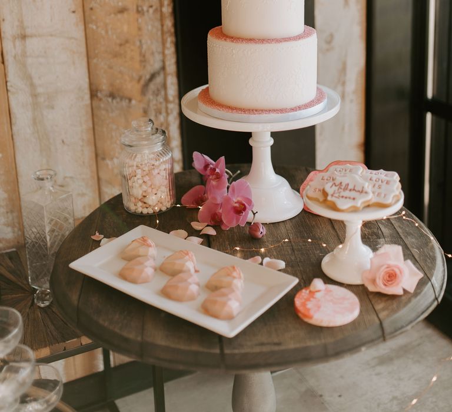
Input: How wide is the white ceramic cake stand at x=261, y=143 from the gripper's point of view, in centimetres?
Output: 29.1 cm
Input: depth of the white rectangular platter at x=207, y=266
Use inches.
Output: 67.9 in
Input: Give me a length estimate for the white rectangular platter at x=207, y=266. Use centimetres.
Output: 33.9 cm
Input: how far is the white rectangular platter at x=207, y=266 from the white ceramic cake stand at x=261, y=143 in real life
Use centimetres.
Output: 27.6 cm
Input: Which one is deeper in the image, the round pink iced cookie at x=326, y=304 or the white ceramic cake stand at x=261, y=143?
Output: the white ceramic cake stand
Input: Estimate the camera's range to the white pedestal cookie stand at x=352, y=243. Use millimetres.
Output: 1695 mm
